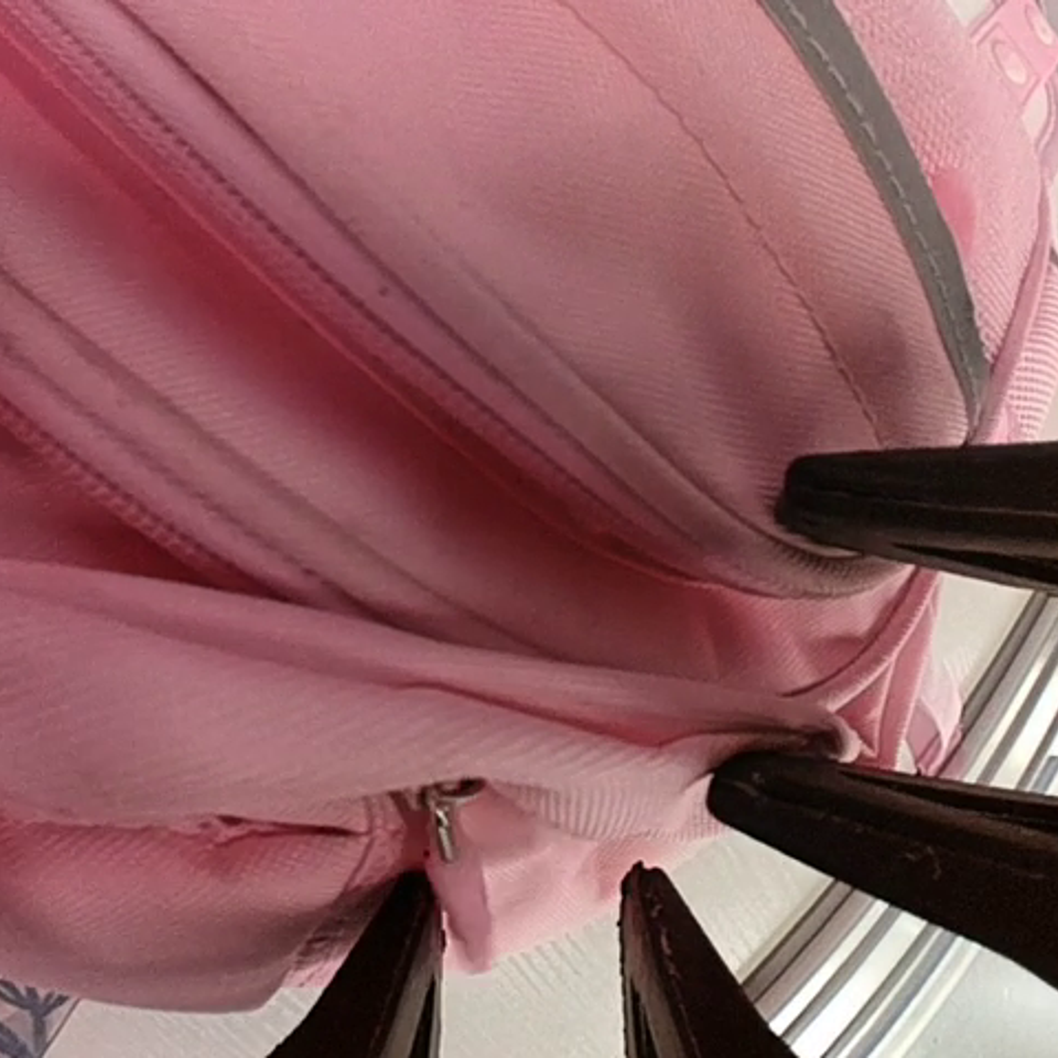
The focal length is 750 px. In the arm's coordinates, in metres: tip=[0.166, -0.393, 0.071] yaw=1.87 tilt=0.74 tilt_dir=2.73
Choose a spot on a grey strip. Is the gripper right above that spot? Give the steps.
Grey strip: at (818, 34)
Spot straight below the gripper: (535, 888)
Offset right in the picture: about 0.019 m
Offset up in the picture: about 0.111 m
Picture right, in the arm's axes = (cos(yaw), sin(yaw)) = (cos(1.87), sin(1.87)) = (-0.295, 0.956)
Picture up, in the arm's axes = (-sin(yaw), cos(yaw)) = (-0.956, -0.295)
Move = offset right * picture right + offset up * picture up = 0.019 * (-0.295, 0.956) + 0.111 * (-0.956, -0.295) = (-0.112, -0.015) m
Goal = tip + move = (0.166, -0.393) + (-0.112, -0.015) = (0.054, -0.408) m
Length of the move = sqrt((-0.112)^2 + (-0.015)^2) = 0.113 m
Lined up (within 0.02 m)? 0.113 >= 0.02, so no
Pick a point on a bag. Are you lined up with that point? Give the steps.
Bag: at (349, 373)
Spot straight below the gripper: (535, 888)
Offset right in the picture: about -0.029 m
Offset up in the picture: about 0.064 m
Picture right, in the arm's axes = (cos(yaw), sin(yaw)) = (cos(1.87), sin(1.87)) = (-0.295, 0.956)
Picture up, in the arm's axes = (-sin(yaw), cos(yaw)) = (-0.956, -0.295)
Move = offset right * picture right + offset up * picture up = -0.029 * (-0.295, 0.956) + 0.064 * (-0.956, -0.295) = (-0.053, -0.047) m
Goal = tip + move = (0.166, -0.393) + (-0.053, -0.047) = (0.113, -0.440) m
Length of the move = sqrt((-0.053)^2 + (-0.047)^2) = 0.071 m
Lined up (within 0.02 m)? 0.071 >= 0.02, so no
